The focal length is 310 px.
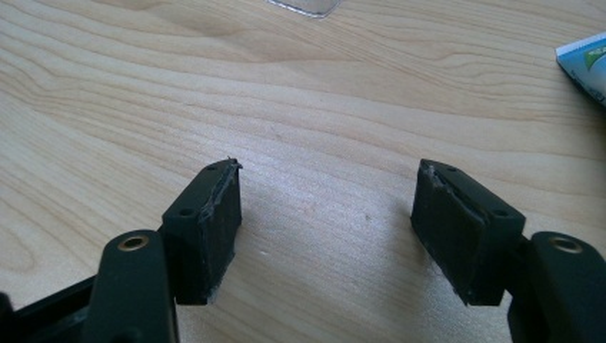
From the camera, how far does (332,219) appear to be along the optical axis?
0.106m

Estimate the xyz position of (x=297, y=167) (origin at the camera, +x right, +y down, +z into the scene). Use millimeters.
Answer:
(-2, -1, 116)

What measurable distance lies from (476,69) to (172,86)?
5.43 inches

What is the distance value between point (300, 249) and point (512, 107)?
107mm

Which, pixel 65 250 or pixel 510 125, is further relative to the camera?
pixel 510 125

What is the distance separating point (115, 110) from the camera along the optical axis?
0.426ft

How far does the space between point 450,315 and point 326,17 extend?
0.143 metres

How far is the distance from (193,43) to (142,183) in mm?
76

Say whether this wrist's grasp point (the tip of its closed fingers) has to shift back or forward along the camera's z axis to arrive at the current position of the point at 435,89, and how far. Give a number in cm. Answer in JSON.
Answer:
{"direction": "forward", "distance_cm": 2.3}

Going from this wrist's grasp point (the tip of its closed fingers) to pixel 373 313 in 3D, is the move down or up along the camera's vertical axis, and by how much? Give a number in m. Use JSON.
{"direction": "down", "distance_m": 0.036}

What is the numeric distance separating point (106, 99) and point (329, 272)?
0.386 ft

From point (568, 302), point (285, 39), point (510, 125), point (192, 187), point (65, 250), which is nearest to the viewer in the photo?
point (568, 302)

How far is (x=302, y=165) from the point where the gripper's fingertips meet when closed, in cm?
1.3

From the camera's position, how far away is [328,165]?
117 mm

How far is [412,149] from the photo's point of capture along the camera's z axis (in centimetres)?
12.0

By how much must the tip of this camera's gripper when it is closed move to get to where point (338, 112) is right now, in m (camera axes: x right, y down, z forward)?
(0.006, -0.031, 0.017)

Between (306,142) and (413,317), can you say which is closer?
(413,317)

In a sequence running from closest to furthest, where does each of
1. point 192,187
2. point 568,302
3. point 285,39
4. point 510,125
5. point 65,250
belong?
point 568,302, point 192,187, point 65,250, point 510,125, point 285,39

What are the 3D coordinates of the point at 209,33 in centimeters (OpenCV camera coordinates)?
(-4.6, -6.9, 15.4)

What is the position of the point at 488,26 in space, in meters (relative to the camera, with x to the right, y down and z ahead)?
(0.094, -0.074, 0.157)

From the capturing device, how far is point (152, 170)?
0.380 feet

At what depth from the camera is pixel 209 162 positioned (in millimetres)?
118

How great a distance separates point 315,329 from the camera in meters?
0.090

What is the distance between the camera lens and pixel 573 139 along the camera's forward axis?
0.402ft

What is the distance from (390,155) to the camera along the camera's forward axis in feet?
0.390

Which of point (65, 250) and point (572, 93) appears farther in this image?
point (572, 93)

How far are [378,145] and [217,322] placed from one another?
0.083m
